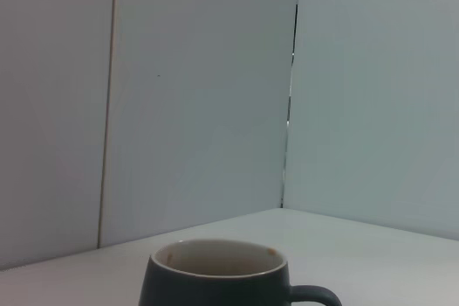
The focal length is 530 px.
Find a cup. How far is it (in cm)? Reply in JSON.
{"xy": [219, 291], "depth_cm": 25.9}
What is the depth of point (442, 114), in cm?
83.4
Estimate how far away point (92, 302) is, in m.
0.46
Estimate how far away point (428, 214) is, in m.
0.85
